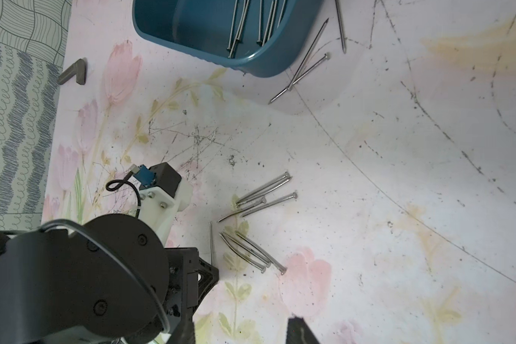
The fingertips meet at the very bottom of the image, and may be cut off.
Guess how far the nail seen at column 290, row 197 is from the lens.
approximately 11 in

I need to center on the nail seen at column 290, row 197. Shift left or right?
right

